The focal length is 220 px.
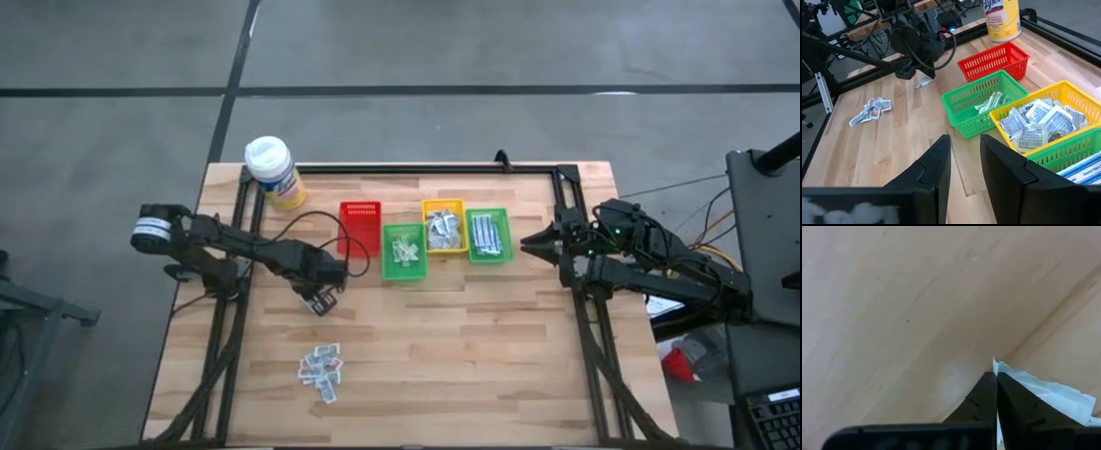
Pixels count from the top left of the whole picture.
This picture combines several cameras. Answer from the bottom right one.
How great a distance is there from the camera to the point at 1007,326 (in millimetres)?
95

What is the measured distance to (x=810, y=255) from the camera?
4.20 inches

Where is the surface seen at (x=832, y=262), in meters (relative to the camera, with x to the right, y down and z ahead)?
(-0.053, -0.034, 0.105)

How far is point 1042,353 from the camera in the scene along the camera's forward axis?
0.095 meters

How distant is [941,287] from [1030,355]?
5.1 cm

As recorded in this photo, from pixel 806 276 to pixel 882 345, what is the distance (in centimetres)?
4.7

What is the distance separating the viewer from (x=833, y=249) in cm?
10.3

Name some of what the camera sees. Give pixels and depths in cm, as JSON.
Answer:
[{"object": "thin white crinkly paper packet", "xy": [1056, 396], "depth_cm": 9.9}]

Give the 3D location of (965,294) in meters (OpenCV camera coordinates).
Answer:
(0.006, -0.019, 0.095)

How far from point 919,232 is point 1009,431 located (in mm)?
86

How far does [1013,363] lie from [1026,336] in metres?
0.015

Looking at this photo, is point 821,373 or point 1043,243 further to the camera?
point 821,373

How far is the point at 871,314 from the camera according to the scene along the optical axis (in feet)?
0.357

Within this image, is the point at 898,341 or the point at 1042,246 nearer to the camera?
the point at 1042,246

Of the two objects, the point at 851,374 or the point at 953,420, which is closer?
the point at 953,420

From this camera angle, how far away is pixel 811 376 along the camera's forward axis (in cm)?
13.0

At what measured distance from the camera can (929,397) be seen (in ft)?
0.382

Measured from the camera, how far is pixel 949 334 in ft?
0.337
